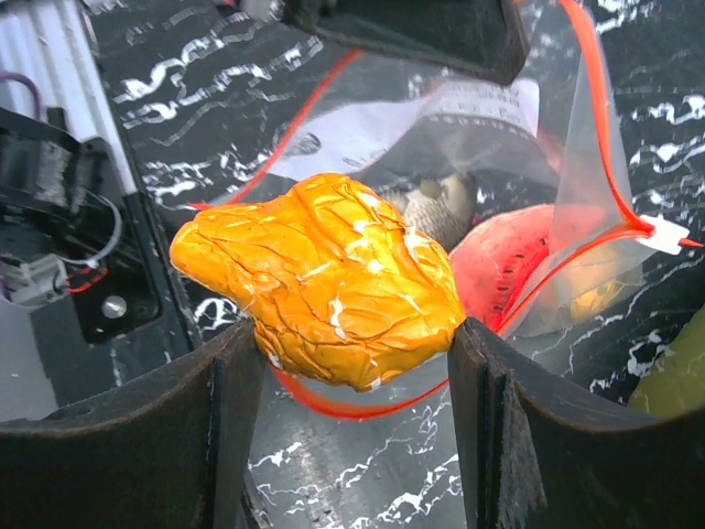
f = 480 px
Question: Compare the depth of the point at column 215, row 220 and the point at column 38, row 73. Which is farther?
Answer: point at column 38, row 73

Question: Distance from the point at column 38, row 73 to the point at column 215, row 220? Answer in metres. Round it. Digits only.
Answer: 0.51

Question: How far apart, point to point, are the point at column 420, row 473 and the point at column 166, row 429? Answer in metres. Round it. Digits only.
Answer: 0.33

